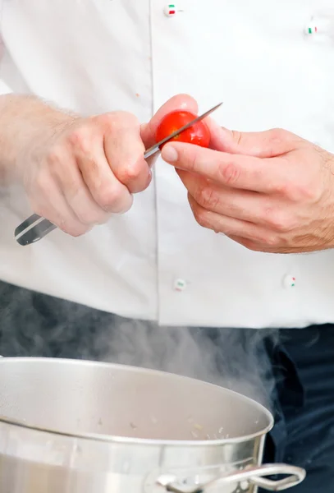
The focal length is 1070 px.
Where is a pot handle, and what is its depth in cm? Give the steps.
Pixel: (246, 476)
Edges: (161, 485), (305, 473)
Apparent size = √((305 − 161)² + (485 − 473)²) = 144 px
Physical size ≈ 9.2 cm
Depth = focal length × physical size ÷ apparent size = 1070 × 9.2 ÷ 144 = 68.4 cm
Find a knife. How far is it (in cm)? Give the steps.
Pixel: (45, 226)
Edges: (17, 241), (221, 103)
Apparent size = √((221 − 17)² + (241 − 103)²) = 246 px
Physical size ≈ 19.6 cm
Depth = focal length × physical size ÷ apparent size = 1070 × 19.6 ÷ 246 = 85.3 cm
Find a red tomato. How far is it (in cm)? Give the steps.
Pixel: (188, 134)
Edges: (159, 123), (209, 135)
Apparent size = √((209 − 159)² + (135 − 123)²) = 51 px
Physical size ≈ 3.6 cm
Depth = focal length × physical size ÷ apparent size = 1070 × 3.6 ÷ 51 = 75.5 cm
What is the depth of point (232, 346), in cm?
98.9
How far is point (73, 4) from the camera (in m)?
0.933
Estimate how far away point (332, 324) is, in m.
0.968
